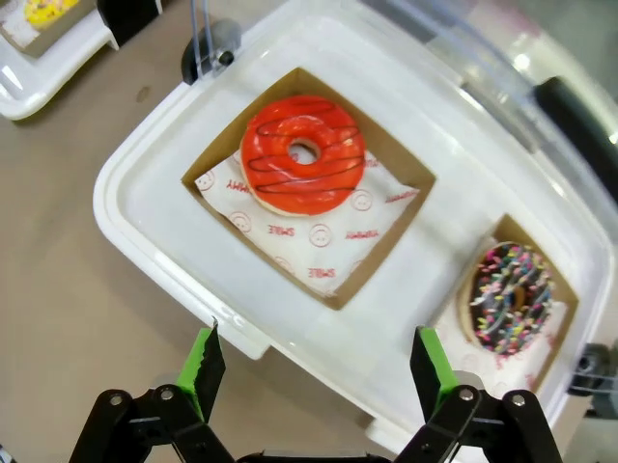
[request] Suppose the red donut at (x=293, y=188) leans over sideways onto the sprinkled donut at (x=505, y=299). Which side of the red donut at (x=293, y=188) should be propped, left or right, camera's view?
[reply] right
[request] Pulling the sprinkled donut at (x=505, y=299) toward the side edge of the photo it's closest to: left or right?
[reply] right
